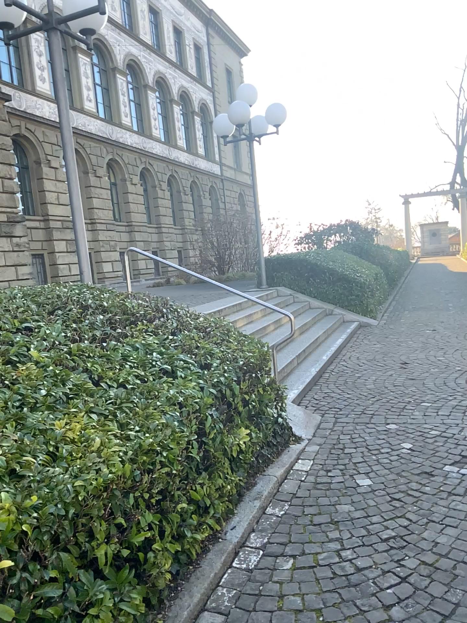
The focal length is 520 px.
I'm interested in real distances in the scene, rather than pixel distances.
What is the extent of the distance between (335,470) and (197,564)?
4.88 feet

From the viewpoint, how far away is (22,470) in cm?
189

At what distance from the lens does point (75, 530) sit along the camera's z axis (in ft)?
6.17

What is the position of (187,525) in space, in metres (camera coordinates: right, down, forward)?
(-0.23, 1.11, 2.60)

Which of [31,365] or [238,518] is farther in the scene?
[238,518]

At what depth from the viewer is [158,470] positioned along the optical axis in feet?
7.97

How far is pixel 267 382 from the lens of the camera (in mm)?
4215

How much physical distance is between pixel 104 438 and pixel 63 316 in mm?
1292

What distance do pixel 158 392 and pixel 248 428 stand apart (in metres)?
0.90

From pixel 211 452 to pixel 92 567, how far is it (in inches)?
44.0

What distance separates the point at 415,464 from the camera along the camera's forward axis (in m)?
3.72

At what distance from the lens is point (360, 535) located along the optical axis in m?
2.86

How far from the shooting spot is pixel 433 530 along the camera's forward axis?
2846mm

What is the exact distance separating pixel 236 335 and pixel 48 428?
2.27m

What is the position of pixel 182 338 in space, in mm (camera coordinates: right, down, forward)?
(-367, 246, 3785)

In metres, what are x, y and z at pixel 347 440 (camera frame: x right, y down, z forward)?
(0.96, 1.13, 4.31)

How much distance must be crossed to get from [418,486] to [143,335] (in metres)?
2.08

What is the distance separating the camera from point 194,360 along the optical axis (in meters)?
3.56

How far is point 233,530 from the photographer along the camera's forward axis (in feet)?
9.66
